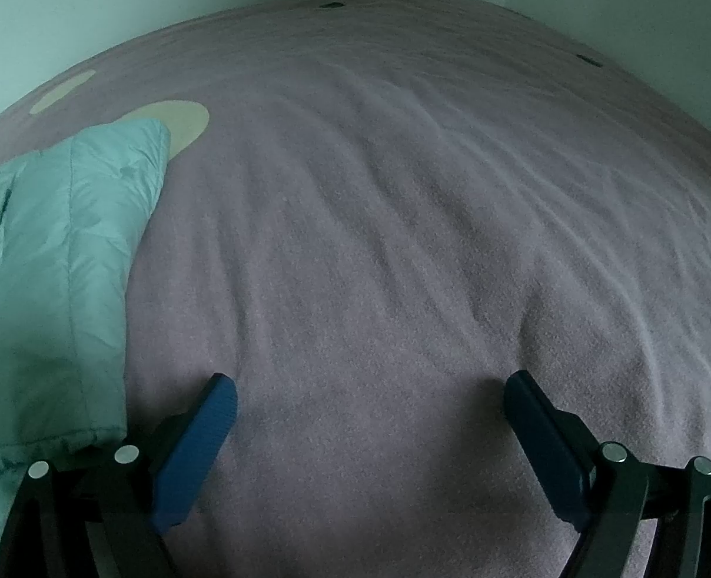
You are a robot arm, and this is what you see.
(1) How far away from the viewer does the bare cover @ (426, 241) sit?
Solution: 5.3 inches
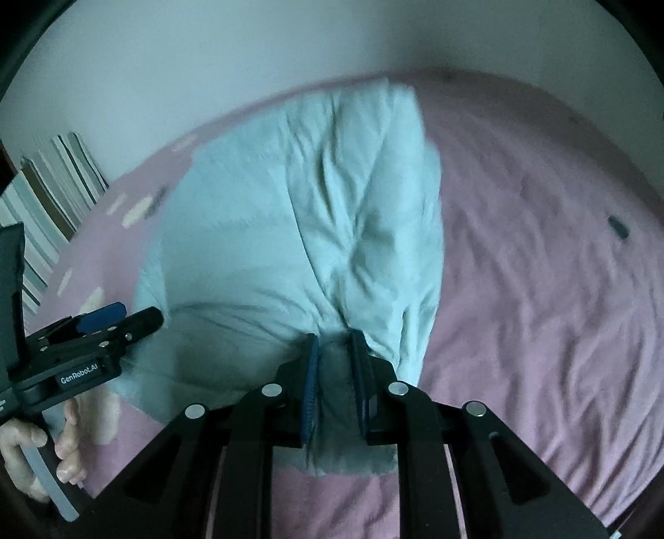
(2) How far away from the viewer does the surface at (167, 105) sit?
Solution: 22.6 inches
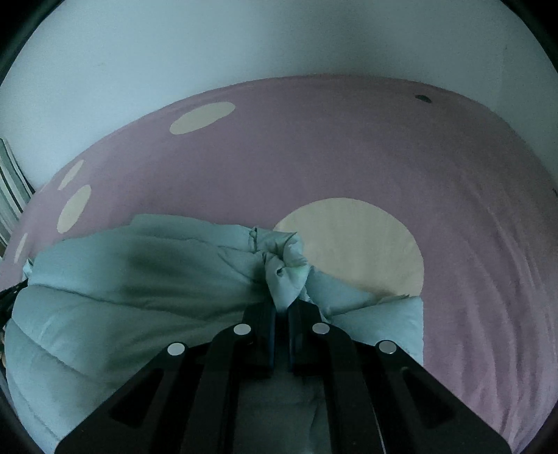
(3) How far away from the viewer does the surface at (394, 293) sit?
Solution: 3.8 inches
